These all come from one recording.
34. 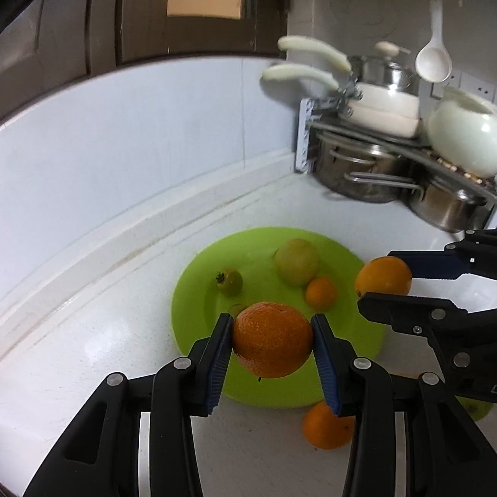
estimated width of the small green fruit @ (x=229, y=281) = 2.7 cm
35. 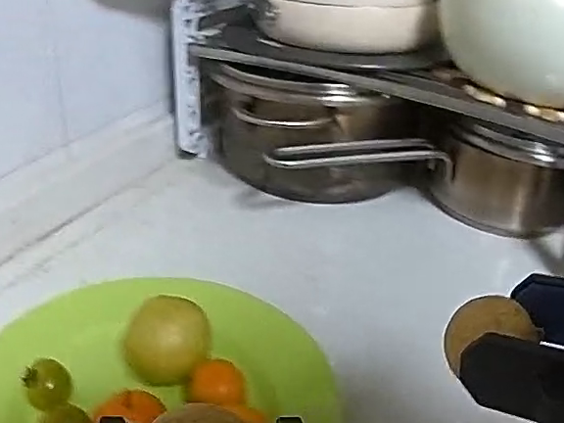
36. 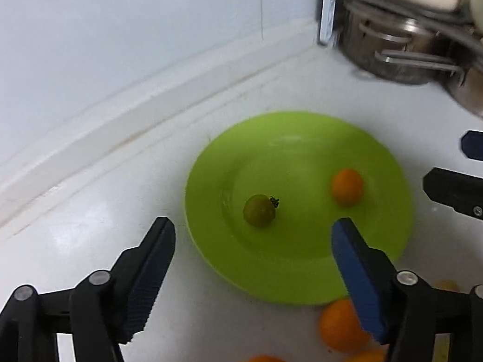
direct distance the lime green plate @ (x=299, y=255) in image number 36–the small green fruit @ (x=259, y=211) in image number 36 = 5.1 cm
